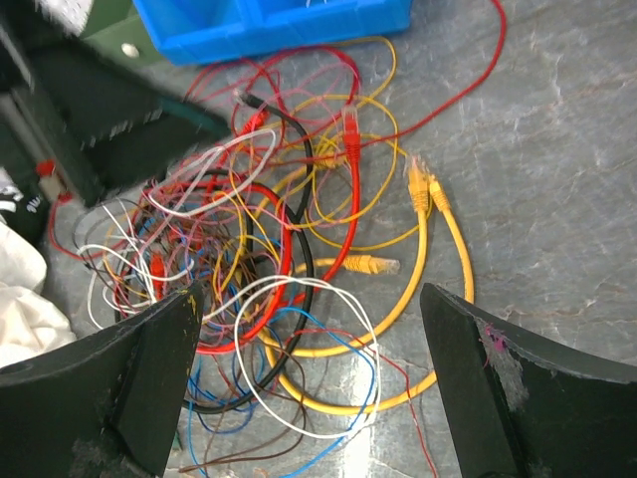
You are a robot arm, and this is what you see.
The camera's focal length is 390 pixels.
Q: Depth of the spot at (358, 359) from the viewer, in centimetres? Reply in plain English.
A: Its depth is about 30.1 centimetres.
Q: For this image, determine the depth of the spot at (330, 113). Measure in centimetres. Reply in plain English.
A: I'd estimate 38.5 centimetres.
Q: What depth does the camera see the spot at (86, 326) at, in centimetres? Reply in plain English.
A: Estimated at 46.2 centimetres.
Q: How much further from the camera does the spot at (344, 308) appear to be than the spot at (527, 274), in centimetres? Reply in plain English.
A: That's about 5.2 centimetres.
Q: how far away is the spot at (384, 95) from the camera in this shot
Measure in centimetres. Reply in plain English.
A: 36.4 centimetres, roughly.
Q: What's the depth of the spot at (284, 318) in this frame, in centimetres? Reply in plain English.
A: Looks like 33.9 centimetres.
